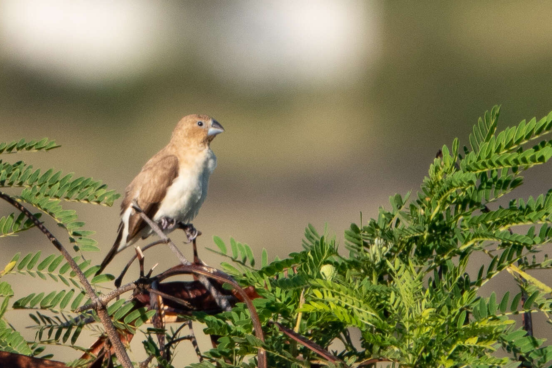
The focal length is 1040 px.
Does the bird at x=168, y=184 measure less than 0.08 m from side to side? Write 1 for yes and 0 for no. 1
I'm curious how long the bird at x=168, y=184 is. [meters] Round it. ~0.11 m.
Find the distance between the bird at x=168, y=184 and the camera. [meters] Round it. ~0.57 m.
